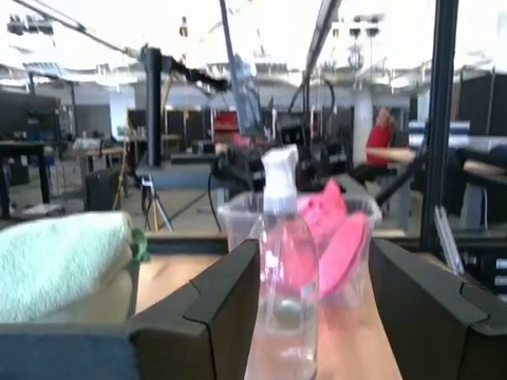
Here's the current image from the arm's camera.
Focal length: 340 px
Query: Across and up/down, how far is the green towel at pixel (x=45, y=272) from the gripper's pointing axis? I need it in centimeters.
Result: 19.1 cm to the left, then 8.9 cm down
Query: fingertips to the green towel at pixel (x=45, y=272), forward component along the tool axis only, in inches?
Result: 4.8 in
